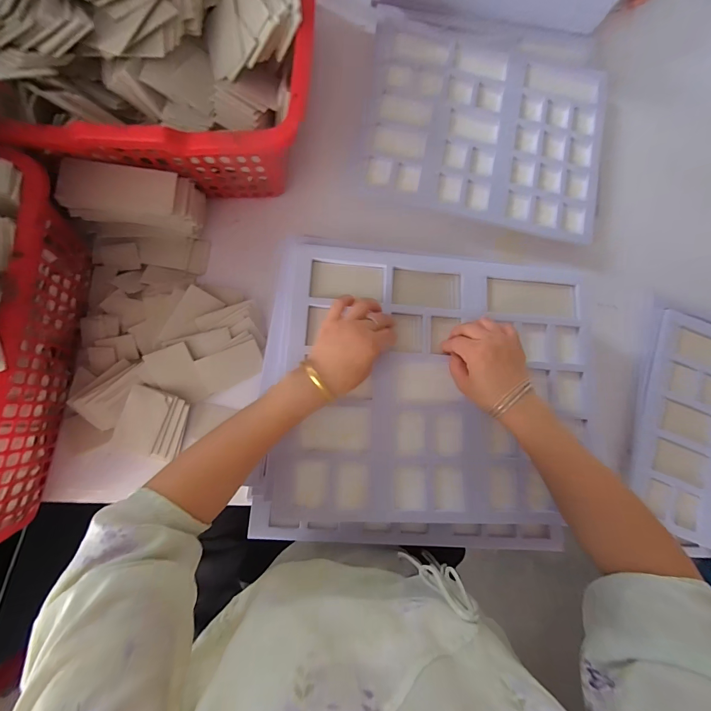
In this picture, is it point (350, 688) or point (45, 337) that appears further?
point (45, 337)

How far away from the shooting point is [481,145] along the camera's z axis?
0.576 meters

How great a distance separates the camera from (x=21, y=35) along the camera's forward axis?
0.344 m

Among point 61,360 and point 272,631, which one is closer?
point 272,631

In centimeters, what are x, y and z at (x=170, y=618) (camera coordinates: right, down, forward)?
(-13.2, 18.7, 23.6)

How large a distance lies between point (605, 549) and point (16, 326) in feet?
2.133

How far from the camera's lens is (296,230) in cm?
54.7

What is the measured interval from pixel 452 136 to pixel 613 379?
1.657 ft

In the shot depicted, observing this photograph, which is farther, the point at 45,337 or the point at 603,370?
the point at 603,370

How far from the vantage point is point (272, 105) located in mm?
440

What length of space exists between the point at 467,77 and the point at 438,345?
0.516m

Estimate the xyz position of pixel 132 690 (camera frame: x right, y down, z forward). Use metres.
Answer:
(-0.131, 0.197, 0.194)

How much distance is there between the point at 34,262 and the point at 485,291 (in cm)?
54.5

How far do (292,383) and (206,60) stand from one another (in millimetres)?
444

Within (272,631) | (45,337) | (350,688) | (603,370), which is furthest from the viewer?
(603,370)

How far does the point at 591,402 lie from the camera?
18.01 inches

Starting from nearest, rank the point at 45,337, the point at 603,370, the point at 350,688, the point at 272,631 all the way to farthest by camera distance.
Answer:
1. the point at 350,688
2. the point at 272,631
3. the point at 45,337
4. the point at 603,370

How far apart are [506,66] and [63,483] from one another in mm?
979

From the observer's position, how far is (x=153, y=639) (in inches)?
8.64

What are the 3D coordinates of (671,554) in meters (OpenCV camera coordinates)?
(0.291, 0.183, 0.305)

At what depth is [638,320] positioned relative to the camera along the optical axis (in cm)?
57.1

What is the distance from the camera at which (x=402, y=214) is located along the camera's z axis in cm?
55.2

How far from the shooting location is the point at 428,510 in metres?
0.410
